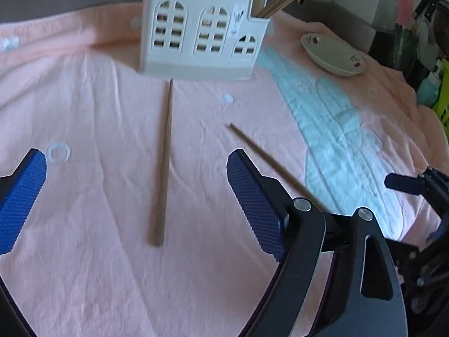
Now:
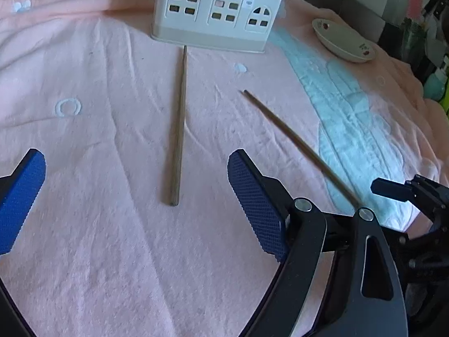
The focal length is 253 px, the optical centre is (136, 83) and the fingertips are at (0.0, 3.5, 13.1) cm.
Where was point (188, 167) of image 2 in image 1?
[173, 208]
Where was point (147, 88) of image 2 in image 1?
[133, 130]
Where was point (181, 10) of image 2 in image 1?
[166, 44]
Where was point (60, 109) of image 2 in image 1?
[51, 155]
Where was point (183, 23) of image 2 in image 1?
[169, 57]
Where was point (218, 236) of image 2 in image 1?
[201, 271]
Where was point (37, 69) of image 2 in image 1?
[27, 114]
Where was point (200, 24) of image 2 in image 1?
[185, 57]
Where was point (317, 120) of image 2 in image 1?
[305, 147]
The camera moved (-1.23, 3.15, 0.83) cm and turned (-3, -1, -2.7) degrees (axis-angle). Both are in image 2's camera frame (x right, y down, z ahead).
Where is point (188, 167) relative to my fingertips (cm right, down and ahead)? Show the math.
Match in image 1: (173, 208)
Lens distortion: too large to triangulate
Depth by eye ≈ 20.1 cm
Right of the camera ≈ 4.3 cm
Down from the camera ≈ 7.0 cm
From the fingertips = (right, down, depth) - fingertips = (4.3, 7.0, 20.1) - (0.0, 3.5, 13.1) = (4.3, 3.5, 7.0) cm
Between the fingers? no
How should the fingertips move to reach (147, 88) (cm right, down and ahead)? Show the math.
Match in image 1: (133, 130)
Lens distortion: small
Without the rotation = (133, 130) rotated by (3, 1, 2.7) degrees = (136, 116)
Parallax in y = 116 - 88 = 28 px
Pixels from centre = 116 - 83 = 33 px
Depth = (focal length × move down - pixels from centre × move ahead) / parallax = (253 × 3.15 - 33 × 0.83) / 28 = (796.95 - 27.39) / 28 = 769.56 / 28 = 27.5 cm
Right of the camera = (x - centre x) × depth / focal length = (147 - 136) × 27.5 / 253 = 1.2 cm
Down from the camera = (y - centre y) × depth / focal length = (88 - 83) × 27.5 / 253 = 0.5 cm
From the fingertips = (right, down, depth) - fingertips = (1.2, 0.5, 27.5) - (0.0, 3.5, 13.1) = (1.2, -3.0, 14.4) cm
Between the fingers? no
